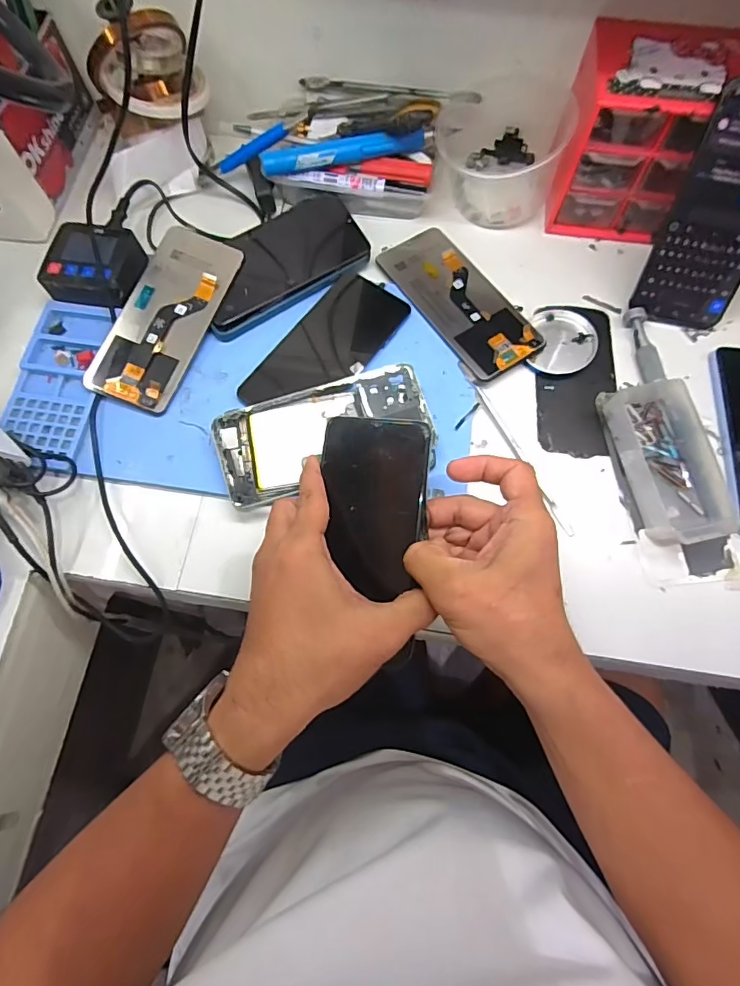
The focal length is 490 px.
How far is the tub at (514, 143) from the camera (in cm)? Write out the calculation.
Edges: (506, 77), (506, 229)
Actual span ≈ 14.6 cm
Span in pixels = 229 - 77 = 152 px
Depth = focal length × actual span / span in pixels = 490 × 14.6 / 152 = 47.1 cm
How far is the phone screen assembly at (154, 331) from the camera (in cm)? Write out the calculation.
Edges: (206, 237), (119, 401)
Actual span ≈ 15.8 cm
Span in pixels = √((206 - 119)² + (401 - 237)²) = 186 px
Depth = focal length × actual span / span in pixels = 490 × 15.8 / 186 = 41.6 cm
